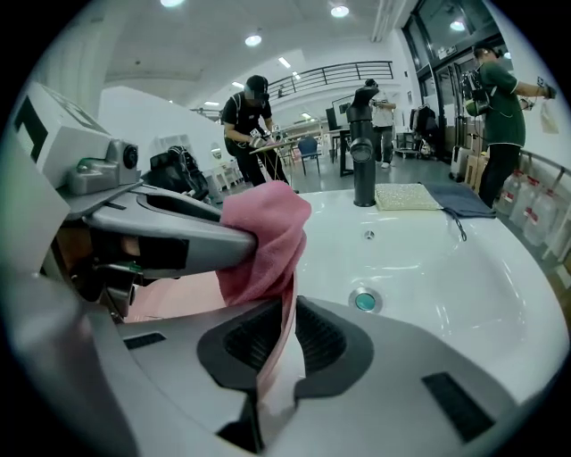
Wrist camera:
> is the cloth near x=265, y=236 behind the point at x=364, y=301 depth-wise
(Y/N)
N
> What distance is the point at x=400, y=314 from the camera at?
About 16.6cm
